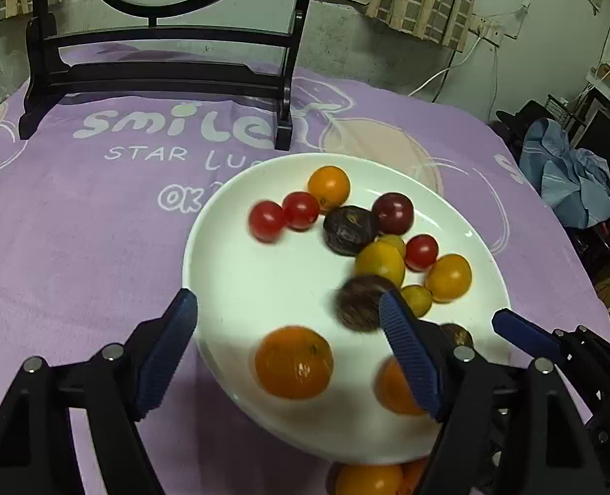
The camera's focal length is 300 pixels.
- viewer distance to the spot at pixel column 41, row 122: 26 cm
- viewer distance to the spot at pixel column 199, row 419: 15 cm
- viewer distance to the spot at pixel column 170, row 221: 22 cm
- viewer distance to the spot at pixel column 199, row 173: 26 cm
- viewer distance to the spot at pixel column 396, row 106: 43 cm
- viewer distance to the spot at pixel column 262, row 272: 22 cm
